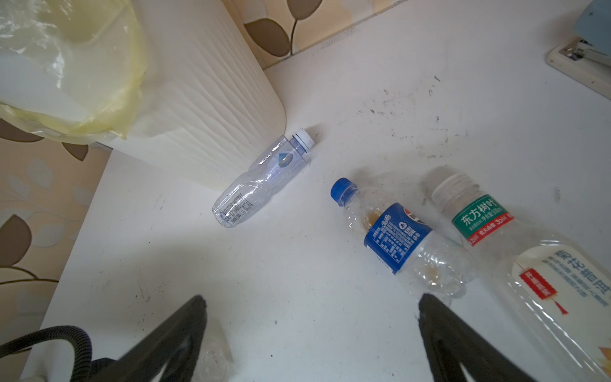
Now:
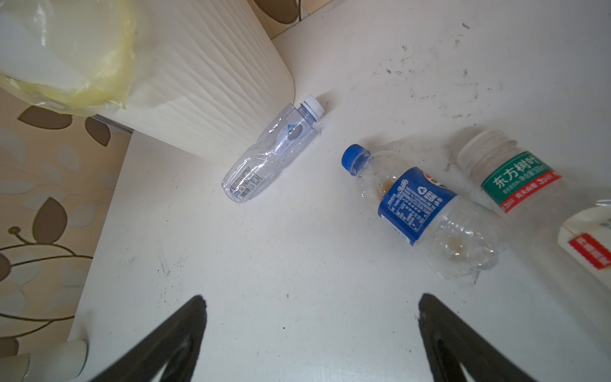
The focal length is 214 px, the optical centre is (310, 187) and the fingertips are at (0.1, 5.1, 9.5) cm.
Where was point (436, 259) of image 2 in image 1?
[415, 288]
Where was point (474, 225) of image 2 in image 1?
[446, 258]
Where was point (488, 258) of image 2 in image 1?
[459, 287]
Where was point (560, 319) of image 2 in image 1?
[518, 342]
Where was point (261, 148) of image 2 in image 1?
[253, 176]
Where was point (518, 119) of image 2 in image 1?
[480, 162]
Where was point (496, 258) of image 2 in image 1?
[464, 287]
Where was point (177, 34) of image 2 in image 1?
[182, 74]
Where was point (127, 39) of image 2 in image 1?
[137, 80]
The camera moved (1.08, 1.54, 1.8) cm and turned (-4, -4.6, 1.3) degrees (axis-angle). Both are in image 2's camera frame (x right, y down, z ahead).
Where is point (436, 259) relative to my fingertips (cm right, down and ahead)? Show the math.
In image 1: (415, 288)
Lens distortion: small, but non-square pixels can throw off triangulation
Depth by eye ≈ 16.8 cm
Right of the camera ≈ 9.9 cm
Down from the camera ≈ 5.3 cm
From the fingertips = (right, down, depth) - fingertips = (9.9, 5.3, 16.8) - (0.1, 5.1, 9.5) = (9.8, 0.2, 7.3) cm
Would the fingertips close on that exact spot? no
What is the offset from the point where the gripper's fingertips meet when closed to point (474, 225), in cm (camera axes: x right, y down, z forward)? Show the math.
In image 1: (446, 258)
Lens distortion: small, but non-square pixels can throw off triangulation
Depth by eye ≈ 15.6 cm
Right of the camera ≈ 11.9 cm
Down from the camera ≈ 2.6 cm
From the fingertips = (right, down, depth) - fingertips = (11.9, 2.6, 15.6) - (0.1, 5.1, 9.5) = (11.8, -2.5, 6.1) cm
Would the fingertips close on that exact spot? no
